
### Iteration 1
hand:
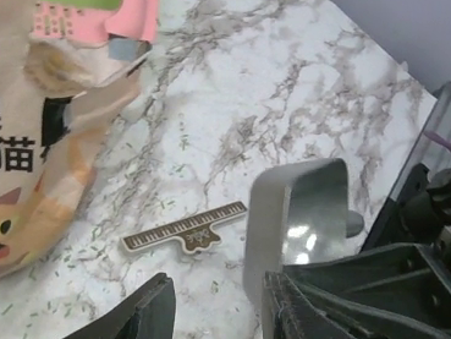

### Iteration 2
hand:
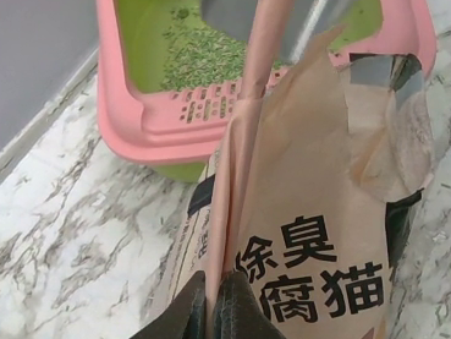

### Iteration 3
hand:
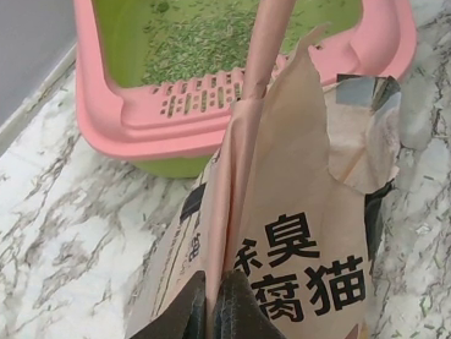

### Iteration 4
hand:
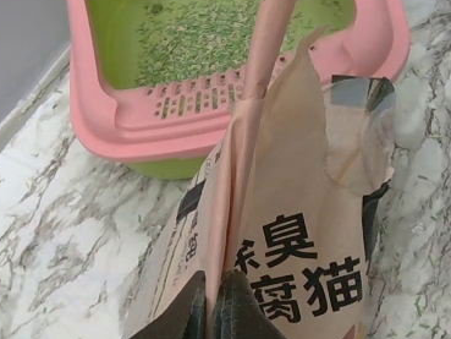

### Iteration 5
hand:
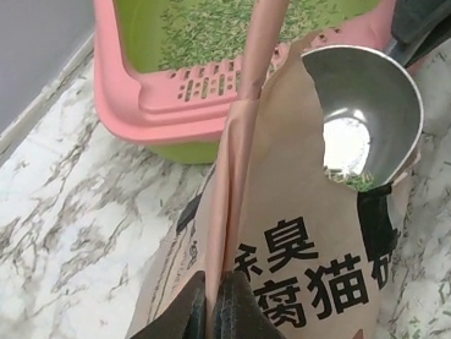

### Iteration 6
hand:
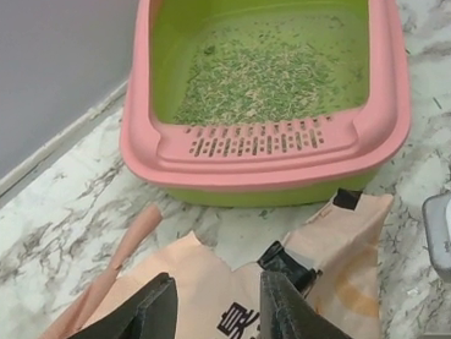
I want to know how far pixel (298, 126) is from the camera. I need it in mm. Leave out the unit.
443
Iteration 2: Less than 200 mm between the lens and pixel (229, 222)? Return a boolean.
True
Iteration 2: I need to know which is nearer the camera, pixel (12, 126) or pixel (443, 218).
pixel (443, 218)
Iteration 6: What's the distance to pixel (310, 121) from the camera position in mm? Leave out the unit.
444
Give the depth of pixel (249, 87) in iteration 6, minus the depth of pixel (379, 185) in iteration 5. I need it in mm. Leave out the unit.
370
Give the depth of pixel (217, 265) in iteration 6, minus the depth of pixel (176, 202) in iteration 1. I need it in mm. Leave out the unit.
-220
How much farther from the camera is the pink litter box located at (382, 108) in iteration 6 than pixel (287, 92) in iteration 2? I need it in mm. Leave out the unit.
239
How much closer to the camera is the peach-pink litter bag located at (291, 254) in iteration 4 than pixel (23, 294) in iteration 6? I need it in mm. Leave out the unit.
290
